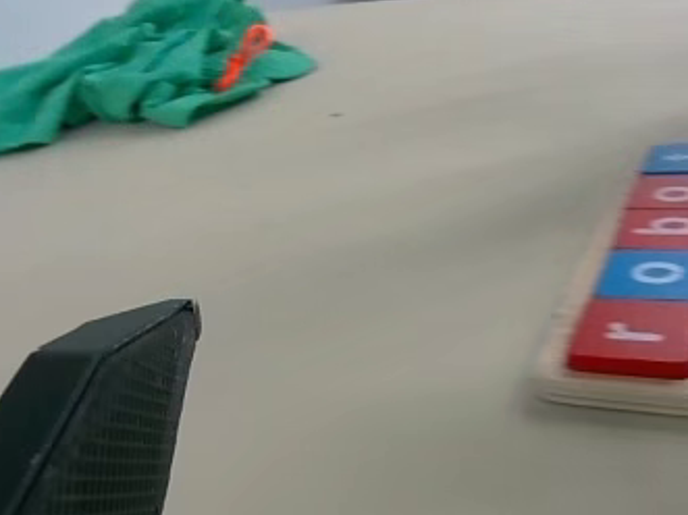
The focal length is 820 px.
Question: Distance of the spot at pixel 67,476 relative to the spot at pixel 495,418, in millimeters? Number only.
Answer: 154

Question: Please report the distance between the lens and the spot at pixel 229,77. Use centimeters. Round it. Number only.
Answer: 61

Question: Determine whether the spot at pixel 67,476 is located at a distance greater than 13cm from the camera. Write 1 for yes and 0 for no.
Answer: 0

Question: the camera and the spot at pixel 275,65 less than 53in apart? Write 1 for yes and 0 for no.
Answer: 1

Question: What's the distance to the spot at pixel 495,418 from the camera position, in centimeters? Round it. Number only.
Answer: 21

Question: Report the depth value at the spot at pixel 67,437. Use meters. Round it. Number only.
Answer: 0.07

